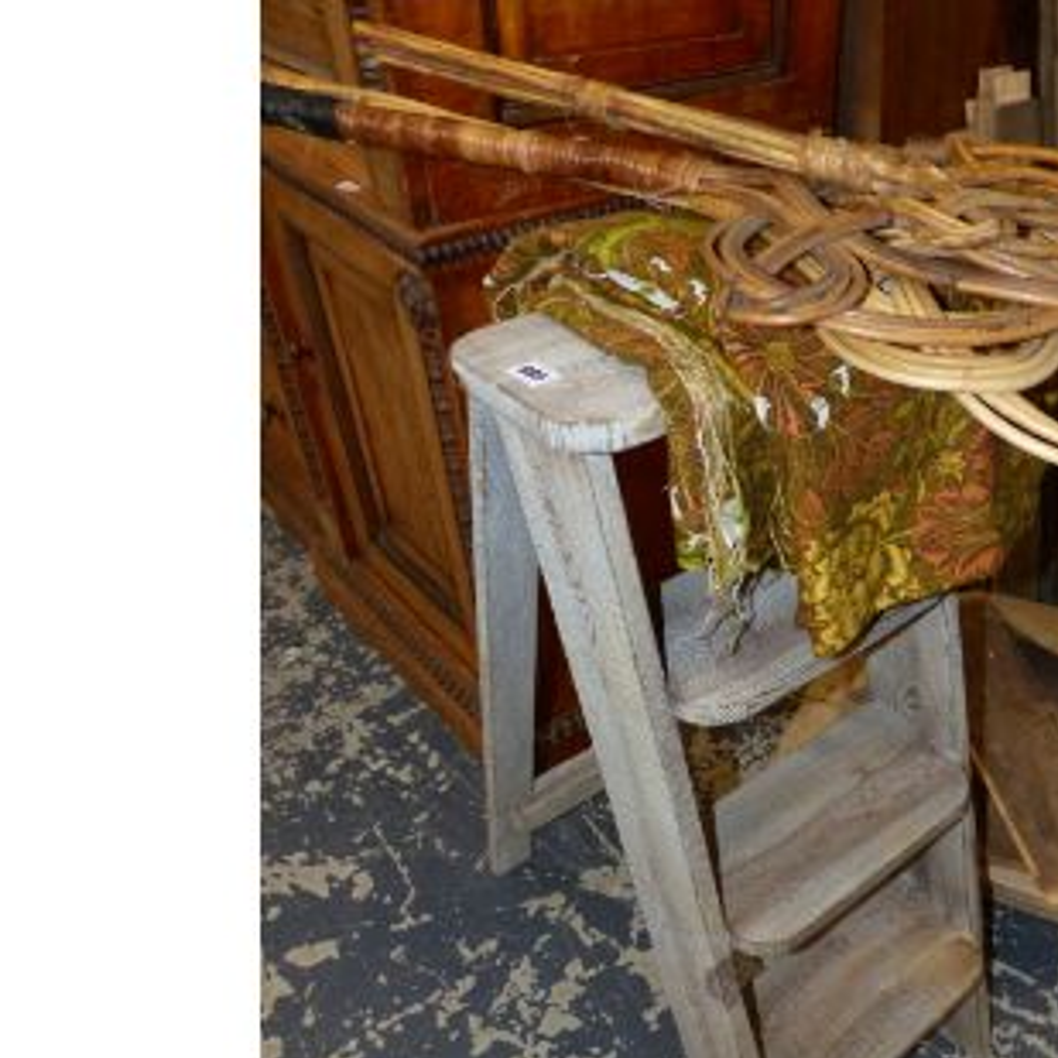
What is the depth value of the wooden slat at (1042, 782), in m?

1.88 metres

